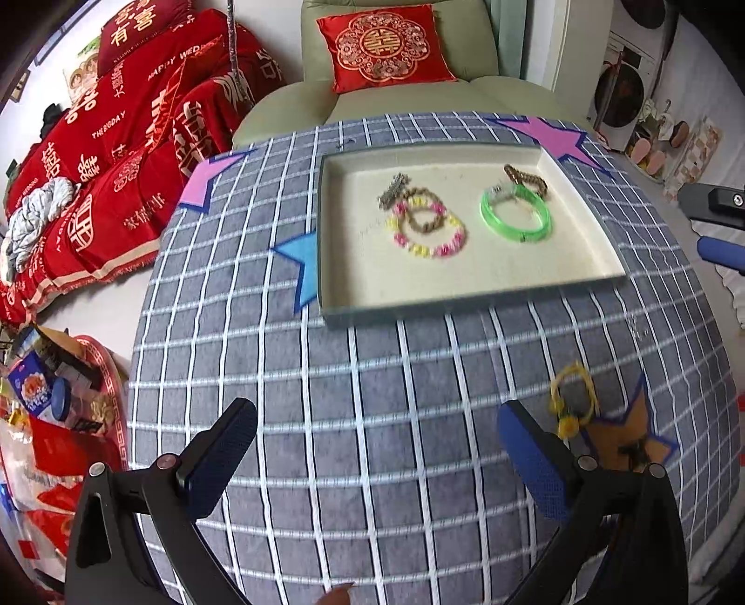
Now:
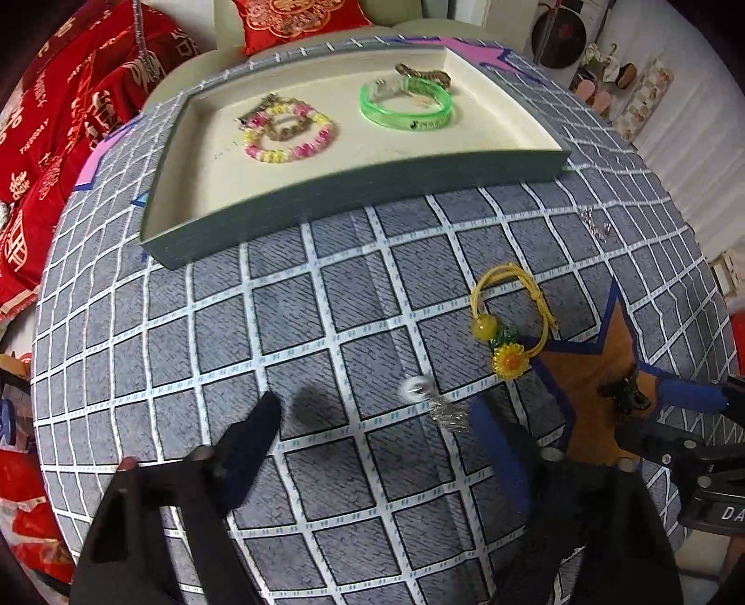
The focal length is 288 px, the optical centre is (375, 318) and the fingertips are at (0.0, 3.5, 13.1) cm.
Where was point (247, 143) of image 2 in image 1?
[395, 229]
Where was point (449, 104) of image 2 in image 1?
[547, 219]
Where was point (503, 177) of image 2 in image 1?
[578, 290]
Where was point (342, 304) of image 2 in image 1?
[474, 381]
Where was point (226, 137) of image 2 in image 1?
[365, 211]
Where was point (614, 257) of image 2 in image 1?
[646, 354]
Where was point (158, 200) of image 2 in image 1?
[323, 272]
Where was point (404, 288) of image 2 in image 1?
[512, 374]
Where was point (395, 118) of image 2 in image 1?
[510, 232]
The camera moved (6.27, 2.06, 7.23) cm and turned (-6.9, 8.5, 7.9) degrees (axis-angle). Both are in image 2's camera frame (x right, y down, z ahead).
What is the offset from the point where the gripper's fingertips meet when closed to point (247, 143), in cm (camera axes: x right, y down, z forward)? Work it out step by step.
Match in image 1: (395, 229)
Lens distortion: too large to triangulate
Depth ≈ 17.1 cm
Right of the camera ≈ -9.6 cm
Down from the camera ≈ -13.2 cm
Offset = (right, down, depth) - fingertips = (-9.6, -13.2, 17.1) - (0.0, 3.5, 13.1) = (-9.6, -16.7, 4.0) cm
Would closing now pinch that exact spot? no
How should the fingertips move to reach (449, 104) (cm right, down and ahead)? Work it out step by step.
Match in image 1: (547, 219)
Lens distortion: too large to triangulate
Depth ≈ 18.1 cm
Right of the camera ≈ 6.0 cm
Down from the camera ≈ -17.5 cm
Offset = (right, down, depth) - fingertips = (6.0, -17.5, 18.1) - (0.0, 3.5, 13.1) = (6.0, -21.0, 5.0) cm
Would closing now pinch that exact spot? no
